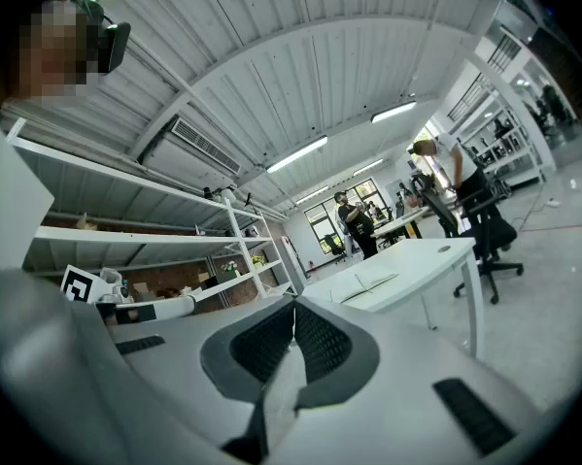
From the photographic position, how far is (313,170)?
3.845m

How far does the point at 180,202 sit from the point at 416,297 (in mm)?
1716

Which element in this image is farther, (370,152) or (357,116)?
(370,152)

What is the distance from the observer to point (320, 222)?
5375 millimetres

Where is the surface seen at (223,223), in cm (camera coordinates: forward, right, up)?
(211.6, -101.9, 12.7)

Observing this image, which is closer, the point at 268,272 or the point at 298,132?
the point at 298,132

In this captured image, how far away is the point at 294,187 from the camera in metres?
4.487

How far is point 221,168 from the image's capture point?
207.6 cm

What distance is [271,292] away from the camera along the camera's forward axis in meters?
2.127

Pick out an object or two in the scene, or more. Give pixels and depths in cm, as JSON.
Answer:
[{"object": "open white notebook", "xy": [365, 284], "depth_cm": 55.0}]

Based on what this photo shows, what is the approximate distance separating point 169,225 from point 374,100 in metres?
3.866

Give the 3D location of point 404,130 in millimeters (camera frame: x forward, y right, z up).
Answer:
(3140, 3422, 3044)

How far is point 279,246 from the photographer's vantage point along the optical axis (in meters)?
3.365

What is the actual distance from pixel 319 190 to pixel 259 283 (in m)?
3.888

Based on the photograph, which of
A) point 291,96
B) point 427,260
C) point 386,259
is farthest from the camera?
point 291,96

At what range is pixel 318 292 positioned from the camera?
2.632 feet

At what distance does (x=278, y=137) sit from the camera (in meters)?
2.253

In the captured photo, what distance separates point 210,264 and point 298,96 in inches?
102.43
